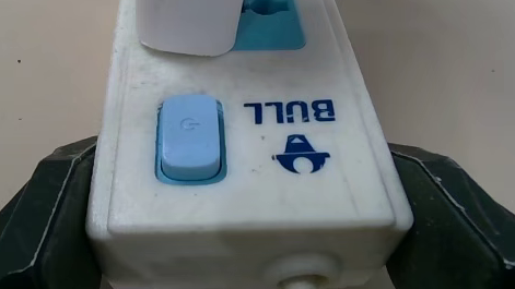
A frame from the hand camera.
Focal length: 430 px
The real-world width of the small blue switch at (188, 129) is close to 0.4 inches.
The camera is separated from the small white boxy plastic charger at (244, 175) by 3.1 inches.
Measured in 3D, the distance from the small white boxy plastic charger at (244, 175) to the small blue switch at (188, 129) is 0.5 inches.
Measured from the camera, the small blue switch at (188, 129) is 3.2 inches away.
